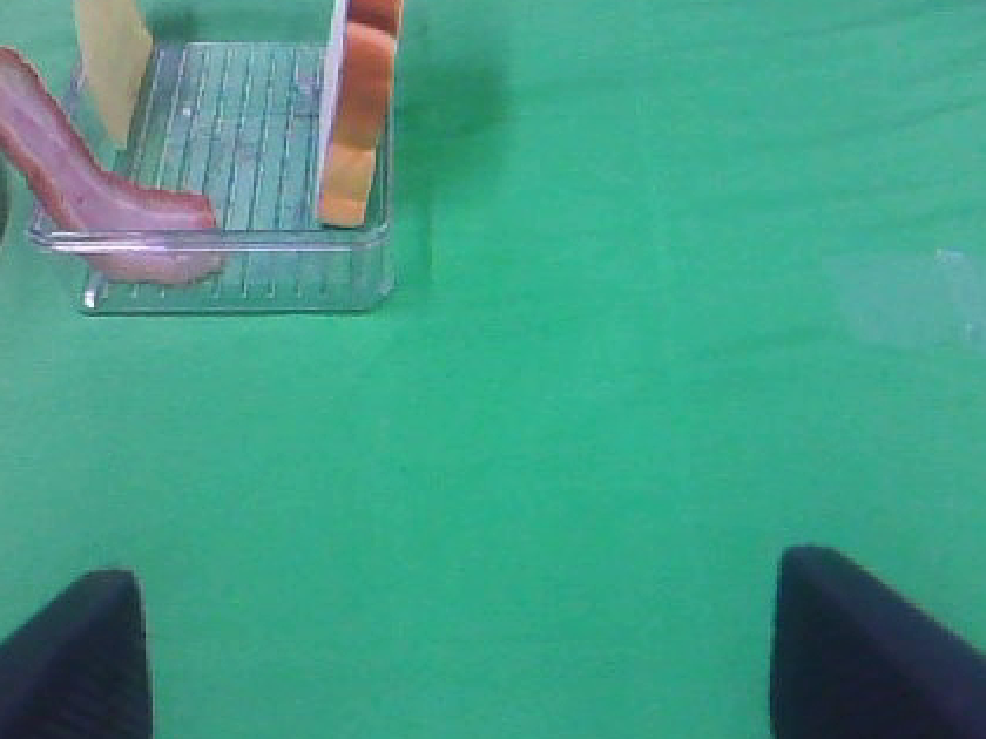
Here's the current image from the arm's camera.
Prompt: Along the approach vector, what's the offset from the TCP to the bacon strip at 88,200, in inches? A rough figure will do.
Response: Around 13 inches

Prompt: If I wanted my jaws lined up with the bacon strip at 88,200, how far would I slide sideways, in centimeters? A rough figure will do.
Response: Left 13 centimeters

